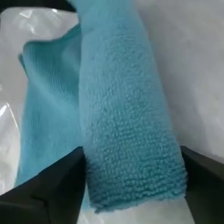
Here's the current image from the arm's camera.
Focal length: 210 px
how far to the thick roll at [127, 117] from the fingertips Approx. 1.0 in.
